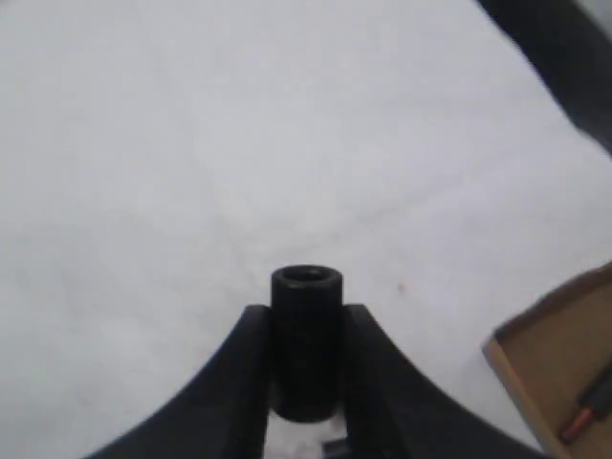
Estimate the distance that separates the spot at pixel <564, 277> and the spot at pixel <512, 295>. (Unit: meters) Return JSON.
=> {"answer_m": 0.042}
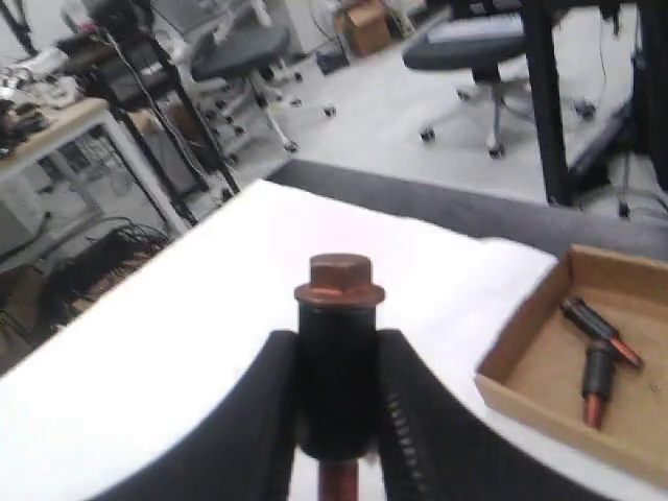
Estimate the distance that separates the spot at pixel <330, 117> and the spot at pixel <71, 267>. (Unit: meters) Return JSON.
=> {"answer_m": 1.853}
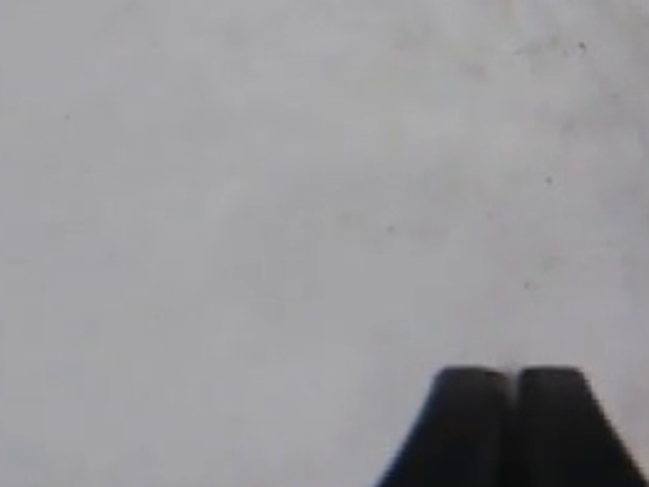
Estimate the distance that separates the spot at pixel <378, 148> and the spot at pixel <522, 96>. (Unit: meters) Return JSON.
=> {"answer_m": 0.034}
